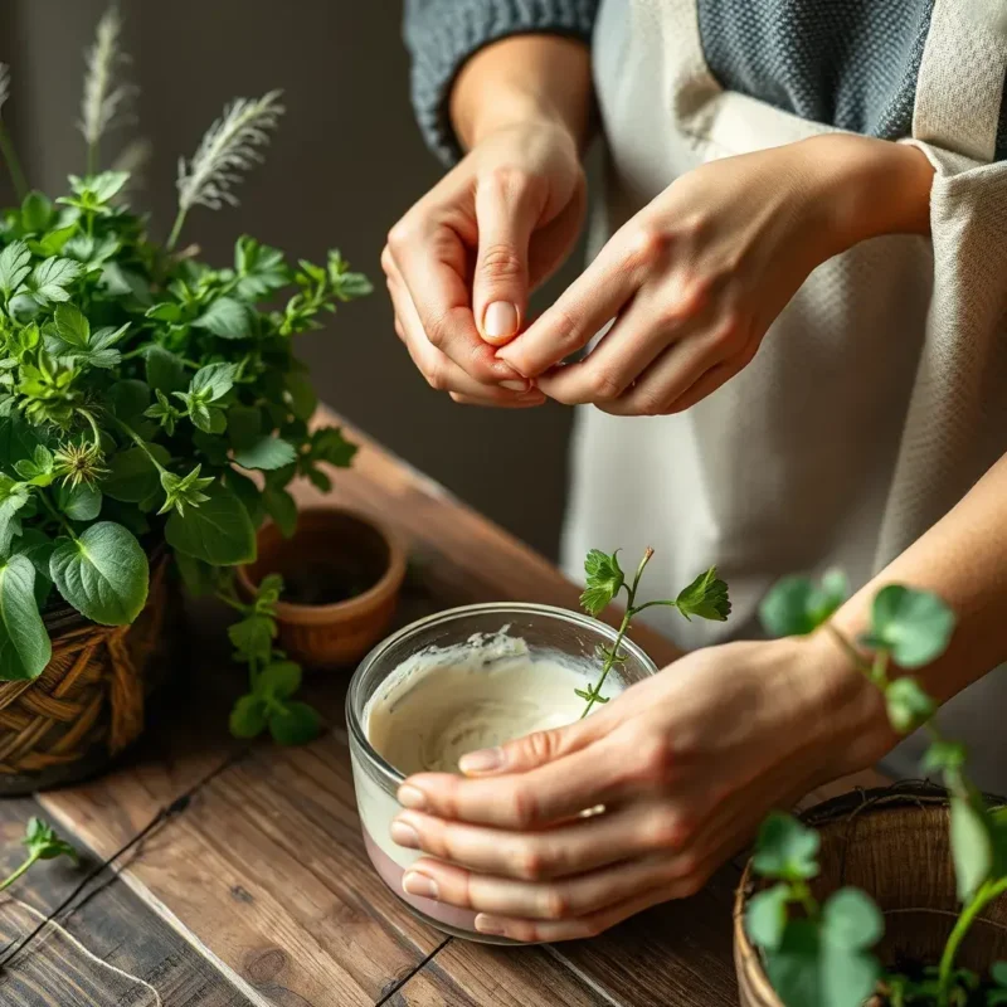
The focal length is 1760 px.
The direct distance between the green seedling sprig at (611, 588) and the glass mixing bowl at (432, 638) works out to 113 mm.
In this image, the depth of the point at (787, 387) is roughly 852 mm.
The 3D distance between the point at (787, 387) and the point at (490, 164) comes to 188 mm.
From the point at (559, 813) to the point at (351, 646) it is 212 mm.
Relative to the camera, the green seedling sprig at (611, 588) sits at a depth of 671 mm.
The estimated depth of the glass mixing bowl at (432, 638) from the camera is 755 mm.
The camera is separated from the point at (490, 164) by 772 mm.
